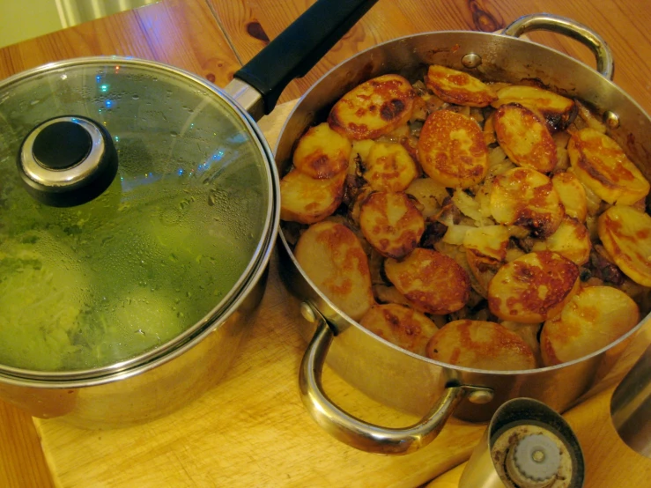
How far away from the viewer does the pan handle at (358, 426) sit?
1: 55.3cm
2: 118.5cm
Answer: 1
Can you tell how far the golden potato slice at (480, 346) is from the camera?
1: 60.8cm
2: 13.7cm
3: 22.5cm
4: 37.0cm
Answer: 1
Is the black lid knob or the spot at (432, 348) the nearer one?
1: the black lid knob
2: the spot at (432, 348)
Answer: 1
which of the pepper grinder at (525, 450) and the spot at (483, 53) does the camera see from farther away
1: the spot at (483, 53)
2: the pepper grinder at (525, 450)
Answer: 1
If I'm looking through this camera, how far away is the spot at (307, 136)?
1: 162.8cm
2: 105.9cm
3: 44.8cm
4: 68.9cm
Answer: 4
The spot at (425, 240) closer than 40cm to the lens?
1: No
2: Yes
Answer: 1
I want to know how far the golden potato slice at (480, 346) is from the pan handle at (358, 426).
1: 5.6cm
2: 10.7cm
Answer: 2
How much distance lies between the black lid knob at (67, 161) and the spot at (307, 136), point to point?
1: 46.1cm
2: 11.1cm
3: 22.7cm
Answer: 3
